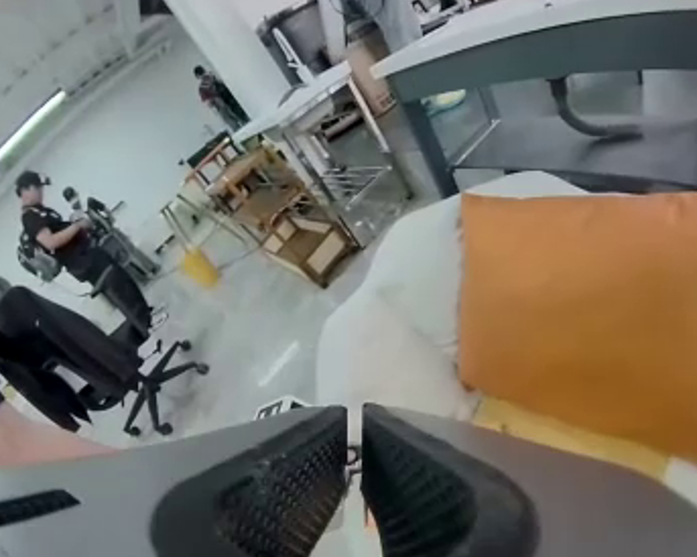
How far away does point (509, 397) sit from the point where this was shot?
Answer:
The camera is separated from point (509, 397) by 18.5 inches.
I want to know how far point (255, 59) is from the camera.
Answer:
In this image, the depth of point (255, 59) is roughly 64.4 inches.
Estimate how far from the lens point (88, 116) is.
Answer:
Point (88, 116) is at a depth of 117.2 inches.
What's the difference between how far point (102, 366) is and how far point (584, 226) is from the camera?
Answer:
Measured from the camera, point (102, 366) sits behind point (584, 226) by 31.5 inches.
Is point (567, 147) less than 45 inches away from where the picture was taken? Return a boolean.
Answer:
True
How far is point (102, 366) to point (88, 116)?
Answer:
The real-world distance between point (102, 366) and point (88, 116) is approximately 150.7 inches.
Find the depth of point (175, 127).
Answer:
Point (175, 127) sits 140.1 inches from the camera.
